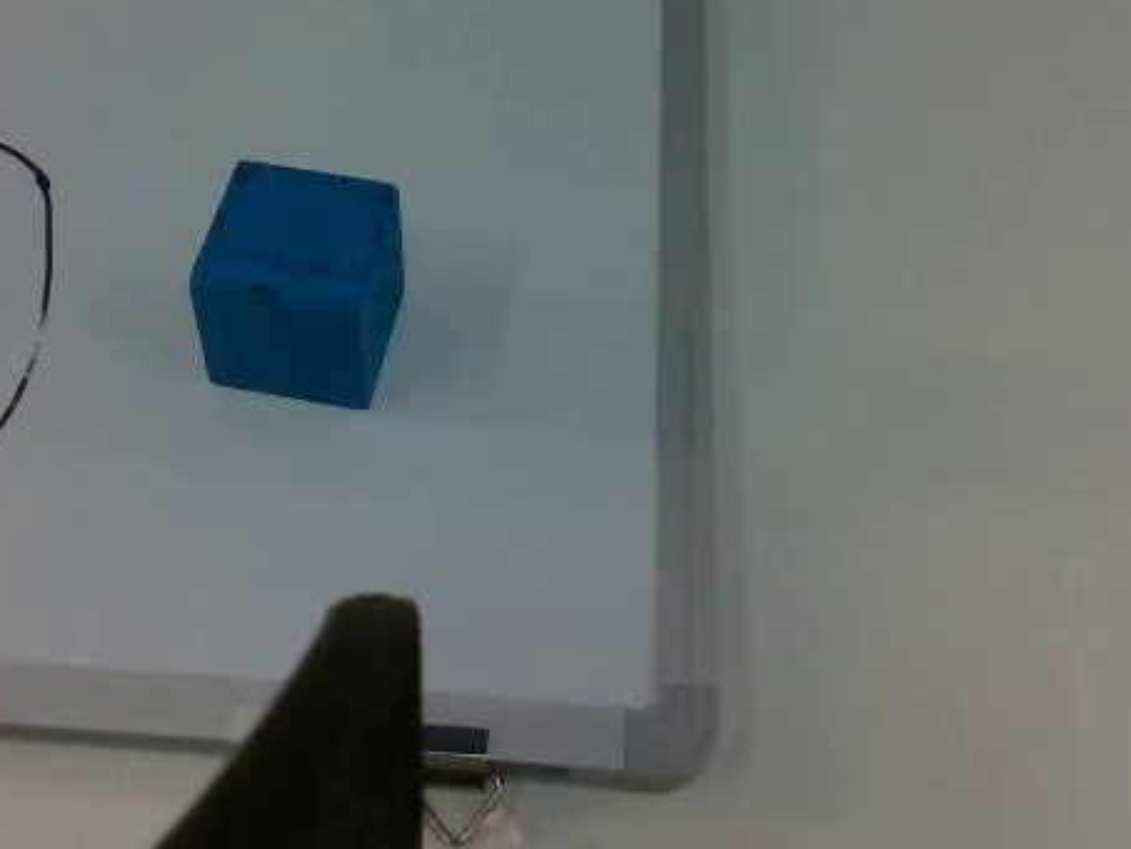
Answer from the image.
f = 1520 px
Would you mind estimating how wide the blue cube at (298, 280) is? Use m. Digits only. 0.064
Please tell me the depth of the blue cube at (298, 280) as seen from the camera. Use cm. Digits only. 42.5
